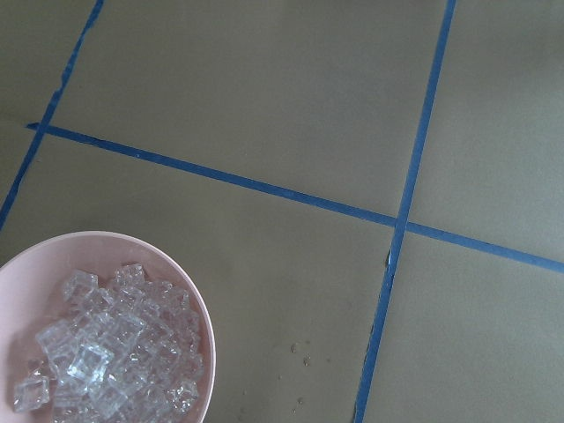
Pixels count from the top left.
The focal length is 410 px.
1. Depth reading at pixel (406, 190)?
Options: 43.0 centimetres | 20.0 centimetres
43.0 centimetres
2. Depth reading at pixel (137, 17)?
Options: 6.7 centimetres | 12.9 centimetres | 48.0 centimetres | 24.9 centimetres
48.0 centimetres
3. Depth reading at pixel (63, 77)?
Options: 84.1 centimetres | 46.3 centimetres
46.3 centimetres
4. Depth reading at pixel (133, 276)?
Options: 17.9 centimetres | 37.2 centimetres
37.2 centimetres
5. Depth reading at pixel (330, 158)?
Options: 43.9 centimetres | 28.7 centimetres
43.9 centimetres
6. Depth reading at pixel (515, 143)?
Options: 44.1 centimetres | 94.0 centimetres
44.1 centimetres
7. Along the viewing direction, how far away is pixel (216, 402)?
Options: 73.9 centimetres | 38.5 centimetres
38.5 centimetres
